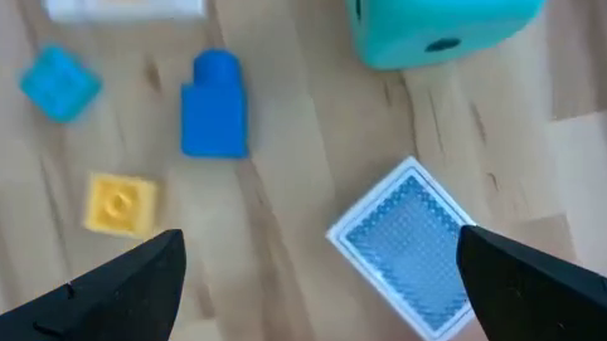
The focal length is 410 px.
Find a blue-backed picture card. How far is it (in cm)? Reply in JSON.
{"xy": [413, 261], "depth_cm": 22.7}
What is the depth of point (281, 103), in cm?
24.9
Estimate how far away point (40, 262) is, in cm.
25.7
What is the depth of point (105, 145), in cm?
25.4
